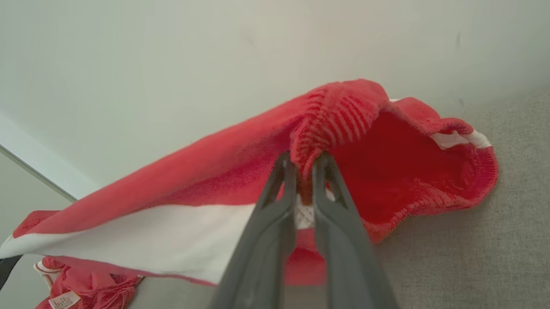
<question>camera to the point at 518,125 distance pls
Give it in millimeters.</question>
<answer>The camera is 182 mm from the point at 518,125.</answer>
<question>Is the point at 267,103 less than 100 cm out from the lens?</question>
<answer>yes</answer>
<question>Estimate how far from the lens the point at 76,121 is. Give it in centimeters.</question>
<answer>The camera is 86.6 cm from the point at 76,121.</answer>
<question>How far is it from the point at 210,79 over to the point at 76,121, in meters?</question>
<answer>Roughly 0.477 m.</answer>
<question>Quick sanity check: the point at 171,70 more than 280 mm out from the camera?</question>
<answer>yes</answer>
